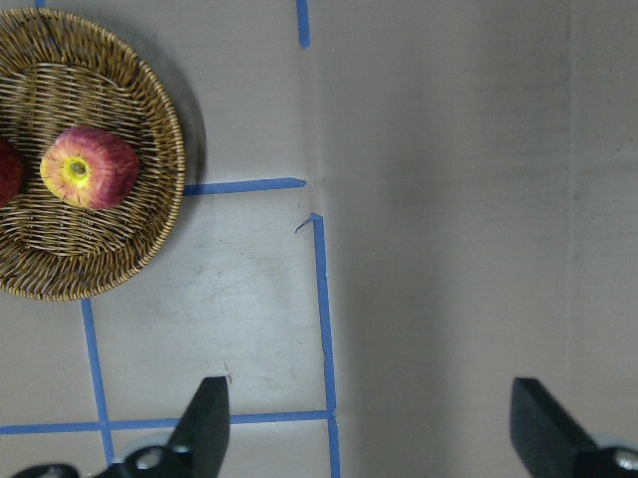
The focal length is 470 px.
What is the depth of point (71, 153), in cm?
36.9
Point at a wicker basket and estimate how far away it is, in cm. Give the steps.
Pixel: (70, 74)
Edges: (92, 23), (92, 295)
Apparent size = 295 - 23 = 272 px
Physical size ≈ 23.3 cm
Distance from the camera = focal length * physical size / apparent size = 470 * 23.3 / 272 = 40.3 cm
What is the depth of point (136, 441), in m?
0.492
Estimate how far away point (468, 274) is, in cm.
45.0
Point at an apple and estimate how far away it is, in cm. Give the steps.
Pixel: (90, 168)
Edges: (67, 202), (113, 133)
Apparent size = sqrt((113 - 67)^2 + (202 - 133)^2) = 83 px
Physical size ≈ 6.7 cm
Distance from the camera = focal length * physical size / apparent size = 470 * 6.7 / 83 = 37.9 cm
